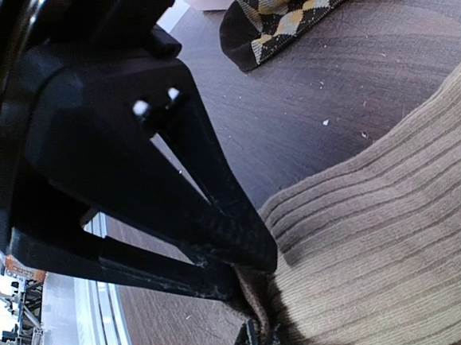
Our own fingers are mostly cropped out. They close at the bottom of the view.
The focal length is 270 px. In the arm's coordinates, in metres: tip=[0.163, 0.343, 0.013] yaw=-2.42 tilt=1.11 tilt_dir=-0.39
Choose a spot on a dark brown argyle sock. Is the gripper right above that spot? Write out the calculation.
Dark brown argyle sock: at (257, 28)
Going straight down, the gripper lands at: (275, 333)
Offset right in the image ≈ 0.001 m
Offset up in the image ≈ 0.213 m
Image right, in the arm's axes = (cos(yaw), sin(yaw)) = (cos(-2.42), sin(-2.42)) = (-0.751, -0.661)
Image up, in the arm's axes = (-sin(yaw), cos(yaw)) = (0.661, -0.751)
Move = offset right × image right + offset up × image up = 0.001 × (-0.751, -0.661) + 0.213 × (0.661, -0.751) = (0.140, -0.161) m
Target = tip + move = (0.163, 0.343) + (0.140, -0.161) = (0.303, 0.182) m
Distance to move = √(0.140² + (-0.161)²) = 0.213 m
Lined up (within 0.02 m)? 0.213 ≥ 0.02, so no
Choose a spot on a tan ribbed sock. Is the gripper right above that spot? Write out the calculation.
Tan ribbed sock: at (393, 238)
Going straight down, the gripper lands at: (275, 333)
Offset right in the image ≈ 0.052 m
Offset up in the image ≈ 0.025 m
Image right, in the arm's axes = (cos(yaw), sin(yaw)) = (cos(-2.42), sin(-2.42)) = (-0.751, -0.661)
Image up, in the arm's axes = (-sin(yaw), cos(yaw)) = (0.661, -0.751)
Move = offset right × image right + offset up × image up = 0.052 × (-0.751, -0.661) + 0.025 × (0.661, -0.751) = (-0.023, -0.053) m
Target = tip + move = (0.163, 0.343) + (-0.023, -0.053) = (0.140, 0.290) m
Distance to move = √((-0.023)² + (-0.053)²) = 0.058 m
Lined up (within 0.02 m)? 0.058 ≥ 0.02, so no
